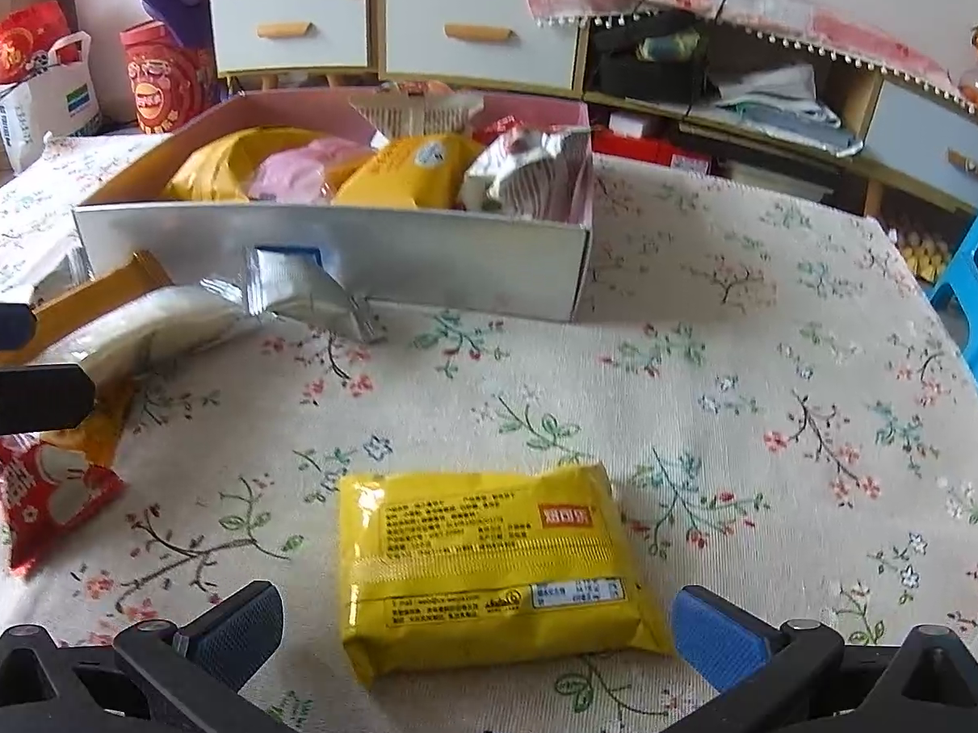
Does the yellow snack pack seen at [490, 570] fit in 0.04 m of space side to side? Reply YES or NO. NO
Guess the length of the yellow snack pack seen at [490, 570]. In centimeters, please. That's around 7.9 cm.
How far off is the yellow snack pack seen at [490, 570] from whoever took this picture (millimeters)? It's 148 mm away.
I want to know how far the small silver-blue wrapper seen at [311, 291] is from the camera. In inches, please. Approximately 8.6 in.
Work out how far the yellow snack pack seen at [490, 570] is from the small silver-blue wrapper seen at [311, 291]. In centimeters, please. I'd say 13.2 cm.
